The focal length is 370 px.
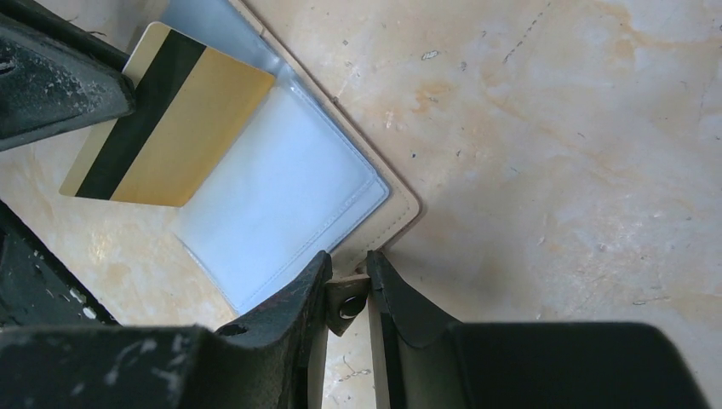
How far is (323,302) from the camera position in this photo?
12.7cm

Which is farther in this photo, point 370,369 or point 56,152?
point 56,152

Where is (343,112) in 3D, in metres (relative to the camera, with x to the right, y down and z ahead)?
(-0.007, -0.039, 0.150)

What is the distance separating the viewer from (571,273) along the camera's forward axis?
124 millimetres

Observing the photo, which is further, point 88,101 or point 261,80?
point 261,80

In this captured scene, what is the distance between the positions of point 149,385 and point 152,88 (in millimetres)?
128

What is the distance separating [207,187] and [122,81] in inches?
2.66

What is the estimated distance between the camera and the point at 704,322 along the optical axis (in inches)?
4.38

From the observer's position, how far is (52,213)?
0.798ft

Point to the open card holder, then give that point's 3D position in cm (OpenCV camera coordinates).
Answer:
[282,196], at (-3.5, -0.5, 16.1)

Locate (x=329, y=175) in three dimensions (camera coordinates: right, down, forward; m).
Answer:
(-0.013, -0.013, 0.151)

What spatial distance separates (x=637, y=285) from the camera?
0.384 feet

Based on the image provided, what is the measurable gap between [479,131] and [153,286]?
0.196 metres

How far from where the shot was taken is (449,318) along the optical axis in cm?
8.2

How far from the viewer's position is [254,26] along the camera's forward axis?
0.530ft

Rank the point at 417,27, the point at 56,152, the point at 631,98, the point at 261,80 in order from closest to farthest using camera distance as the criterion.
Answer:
1. the point at 631,98
2. the point at 417,27
3. the point at 261,80
4. the point at 56,152

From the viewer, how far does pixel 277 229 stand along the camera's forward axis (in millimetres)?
165

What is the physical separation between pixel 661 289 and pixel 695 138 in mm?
47
